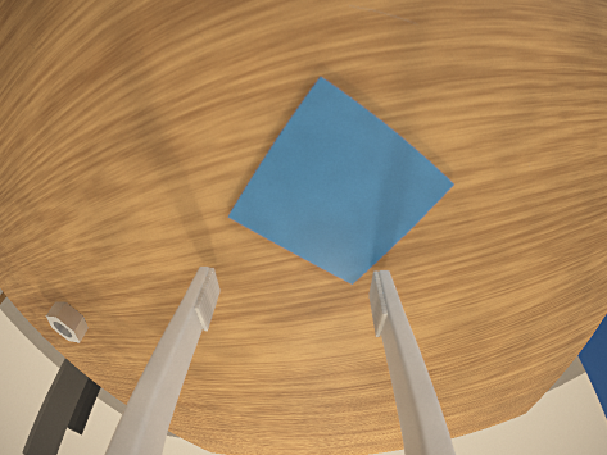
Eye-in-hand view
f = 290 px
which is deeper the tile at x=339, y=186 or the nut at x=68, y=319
The nut
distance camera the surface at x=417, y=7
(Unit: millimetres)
84 millimetres
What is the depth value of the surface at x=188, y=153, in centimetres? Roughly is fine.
12 centimetres
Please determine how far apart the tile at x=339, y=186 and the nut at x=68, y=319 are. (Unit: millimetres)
268 millimetres
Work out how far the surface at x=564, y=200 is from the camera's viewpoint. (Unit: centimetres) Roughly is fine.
13 centimetres
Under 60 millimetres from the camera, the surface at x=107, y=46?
No
